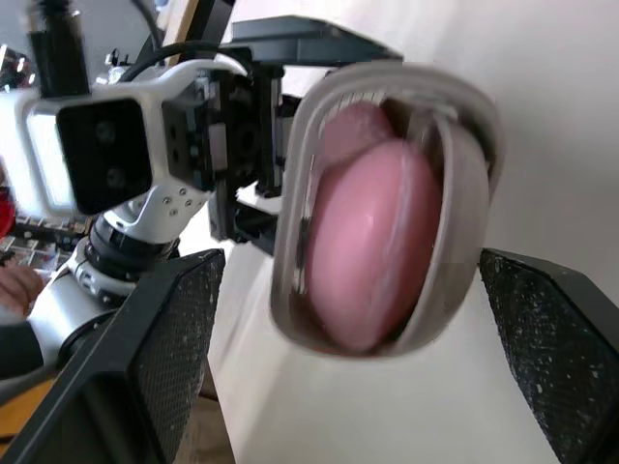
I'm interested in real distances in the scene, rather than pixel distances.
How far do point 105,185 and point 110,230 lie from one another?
144 millimetres

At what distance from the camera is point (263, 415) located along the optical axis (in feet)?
0.758

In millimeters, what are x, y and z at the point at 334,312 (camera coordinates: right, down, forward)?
(5, 18, 84)

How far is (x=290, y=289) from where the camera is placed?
9.2 cm

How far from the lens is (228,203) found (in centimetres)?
16.3

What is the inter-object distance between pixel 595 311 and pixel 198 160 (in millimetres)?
145

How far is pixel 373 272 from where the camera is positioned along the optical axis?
7.7 centimetres

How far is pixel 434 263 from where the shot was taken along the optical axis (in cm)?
7.8

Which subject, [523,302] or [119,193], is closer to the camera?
[523,302]

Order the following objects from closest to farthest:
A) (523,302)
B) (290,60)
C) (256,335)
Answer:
(523,302) < (290,60) < (256,335)

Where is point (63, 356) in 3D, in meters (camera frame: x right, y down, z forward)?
(-0.186, 0.092, 0.280)

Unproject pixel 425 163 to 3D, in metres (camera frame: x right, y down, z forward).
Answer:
(0.024, -0.015, 0.079)

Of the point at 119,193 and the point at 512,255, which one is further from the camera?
the point at 119,193

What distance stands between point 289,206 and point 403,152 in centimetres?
3.0

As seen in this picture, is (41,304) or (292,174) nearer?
(292,174)

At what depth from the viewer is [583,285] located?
0.227ft

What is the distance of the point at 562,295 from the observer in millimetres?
67

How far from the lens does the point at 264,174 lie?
179 millimetres

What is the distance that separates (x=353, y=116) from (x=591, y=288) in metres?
0.061

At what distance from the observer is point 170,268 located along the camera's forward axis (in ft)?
0.259

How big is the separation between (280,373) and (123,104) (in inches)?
6.56

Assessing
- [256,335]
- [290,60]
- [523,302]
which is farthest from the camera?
[256,335]

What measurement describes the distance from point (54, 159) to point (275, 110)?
3.54 inches
